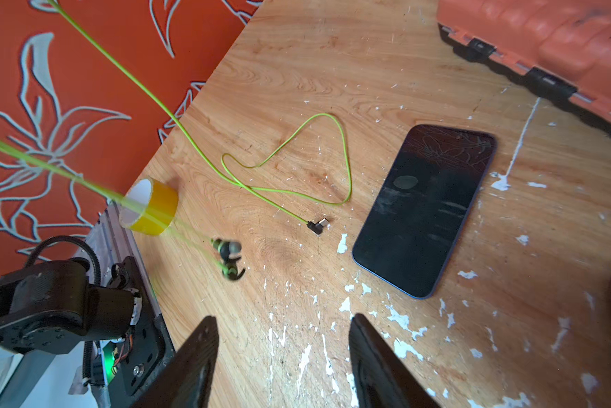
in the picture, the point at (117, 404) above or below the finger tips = below
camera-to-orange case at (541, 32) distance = 16.8 cm
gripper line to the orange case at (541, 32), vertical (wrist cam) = up by 11.1 cm
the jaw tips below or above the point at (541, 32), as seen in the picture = below
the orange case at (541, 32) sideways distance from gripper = right by 18.5 cm
